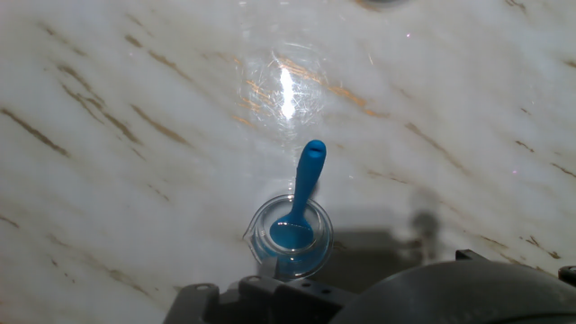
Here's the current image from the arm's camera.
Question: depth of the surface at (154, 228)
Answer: 425 mm

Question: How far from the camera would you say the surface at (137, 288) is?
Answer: 426 mm

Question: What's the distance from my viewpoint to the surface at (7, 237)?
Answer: 425 mm

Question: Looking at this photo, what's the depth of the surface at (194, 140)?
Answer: 423 mm

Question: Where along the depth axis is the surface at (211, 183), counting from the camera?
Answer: 424 mm

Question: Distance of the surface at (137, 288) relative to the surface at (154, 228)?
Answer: 65 mm

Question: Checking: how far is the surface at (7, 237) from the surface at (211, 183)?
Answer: 221 mm

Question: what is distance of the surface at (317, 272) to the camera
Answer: 421 mm

